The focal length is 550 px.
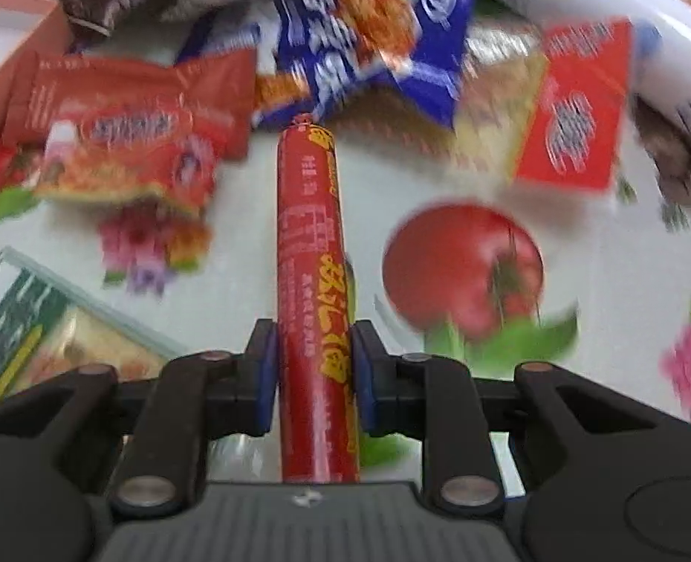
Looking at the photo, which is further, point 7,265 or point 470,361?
point 7,265

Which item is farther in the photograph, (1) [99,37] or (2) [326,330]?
(1) [99,37]

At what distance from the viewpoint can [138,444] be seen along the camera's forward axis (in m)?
0.068

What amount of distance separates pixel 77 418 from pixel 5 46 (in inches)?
13.78

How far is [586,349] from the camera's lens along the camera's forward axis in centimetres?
20.7

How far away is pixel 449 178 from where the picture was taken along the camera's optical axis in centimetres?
24.6

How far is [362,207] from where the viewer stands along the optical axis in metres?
0.242

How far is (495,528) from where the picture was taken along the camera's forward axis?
5.5 centimetres

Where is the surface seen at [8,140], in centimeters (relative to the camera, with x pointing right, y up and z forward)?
(-19.1, 7.5, 26.3)

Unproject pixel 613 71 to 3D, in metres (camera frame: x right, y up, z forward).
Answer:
(0.127, 0.092, 0.222)

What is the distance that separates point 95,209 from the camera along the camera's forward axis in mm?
246

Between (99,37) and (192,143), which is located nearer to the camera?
(192,143)

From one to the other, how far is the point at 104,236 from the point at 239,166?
7.3 cm

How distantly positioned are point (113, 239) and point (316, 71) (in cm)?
12.6

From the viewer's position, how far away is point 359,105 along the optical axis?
26.6cm

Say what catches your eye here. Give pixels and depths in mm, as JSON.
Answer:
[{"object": "red sausage stick", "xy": [312, 276], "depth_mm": 149}]

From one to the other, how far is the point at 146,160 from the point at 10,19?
0.220 meters

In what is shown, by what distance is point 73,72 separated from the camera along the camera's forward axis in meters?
0.259
